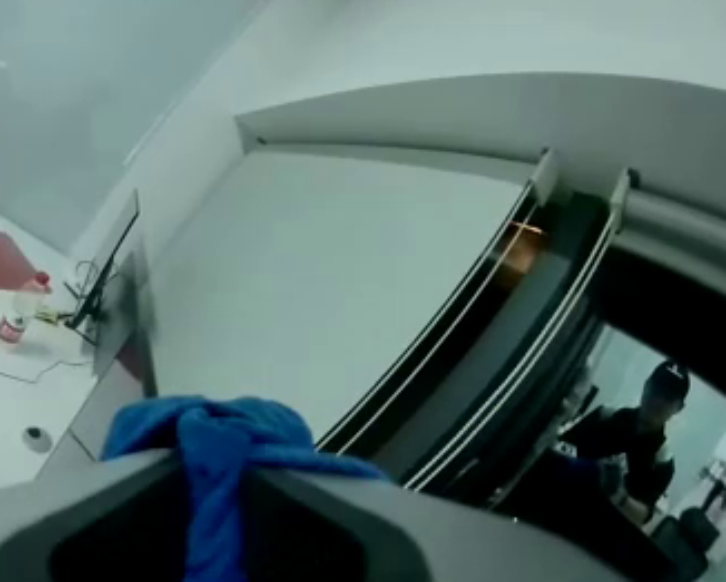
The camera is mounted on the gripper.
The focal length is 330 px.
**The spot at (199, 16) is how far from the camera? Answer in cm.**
The spot at (199, 16) sits about 111.7 centimeters away.

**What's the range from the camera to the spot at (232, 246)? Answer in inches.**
Roughly 39.5 inches.

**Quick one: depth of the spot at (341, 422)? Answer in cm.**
51.8 centimeters, roughly.

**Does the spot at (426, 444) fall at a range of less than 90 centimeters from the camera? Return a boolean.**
True

